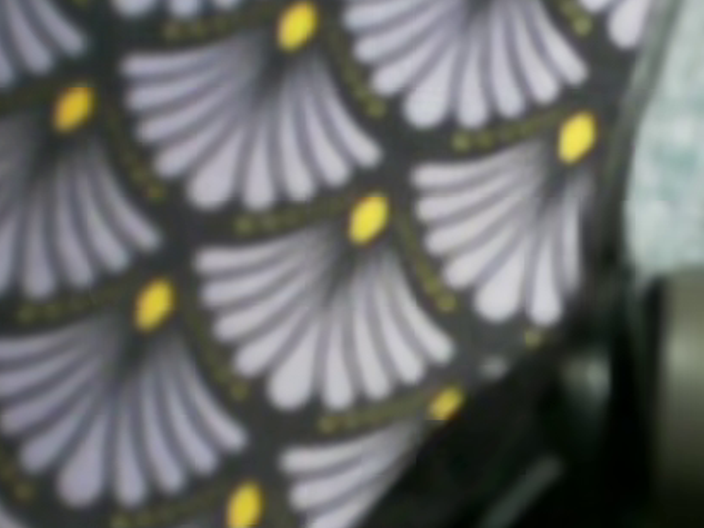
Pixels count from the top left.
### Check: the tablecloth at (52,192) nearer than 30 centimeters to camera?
yep

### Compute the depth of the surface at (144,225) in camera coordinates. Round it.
~13 centimeters

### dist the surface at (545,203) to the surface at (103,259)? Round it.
~6 centimeters

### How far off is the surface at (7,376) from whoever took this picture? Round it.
~13 centimeters

